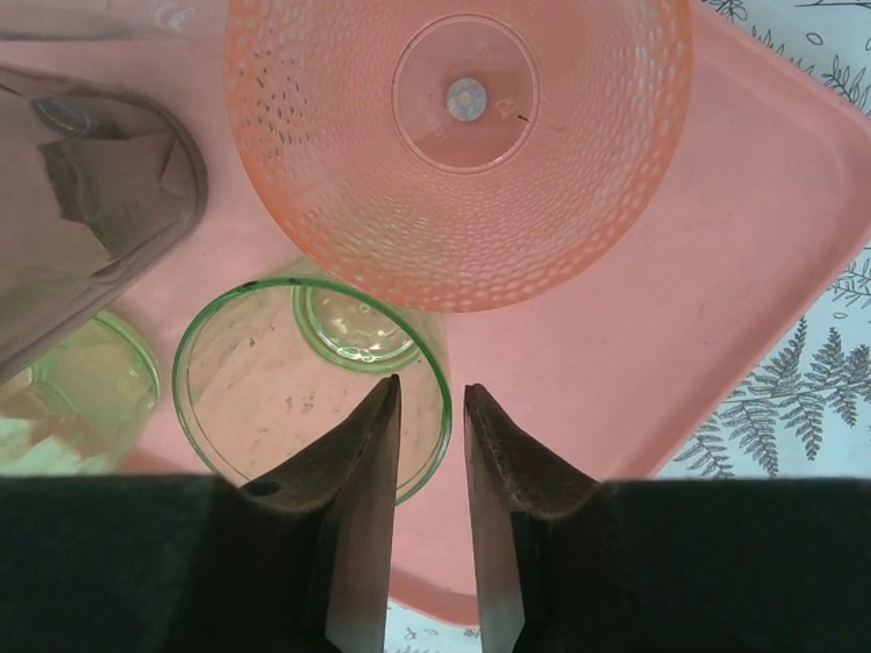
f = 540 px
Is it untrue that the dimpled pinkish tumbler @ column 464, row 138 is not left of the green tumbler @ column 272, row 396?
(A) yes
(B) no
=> (B) no
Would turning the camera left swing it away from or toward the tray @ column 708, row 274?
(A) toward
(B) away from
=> (B) away from
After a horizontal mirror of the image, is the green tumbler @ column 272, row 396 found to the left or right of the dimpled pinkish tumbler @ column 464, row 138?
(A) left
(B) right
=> (B) right
